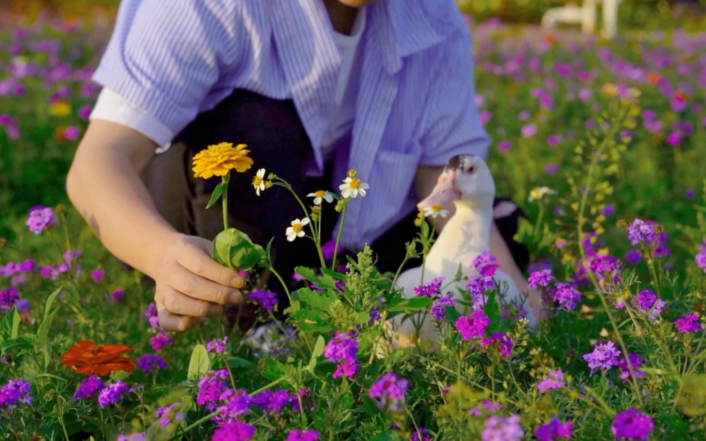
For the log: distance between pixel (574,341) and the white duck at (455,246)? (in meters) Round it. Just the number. 0.2
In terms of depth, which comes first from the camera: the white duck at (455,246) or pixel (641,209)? white duck at (455,246)
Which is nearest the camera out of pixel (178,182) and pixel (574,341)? pixel (574,341)
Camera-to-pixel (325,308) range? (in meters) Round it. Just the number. 1.6
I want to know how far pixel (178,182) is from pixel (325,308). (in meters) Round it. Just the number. 0.7
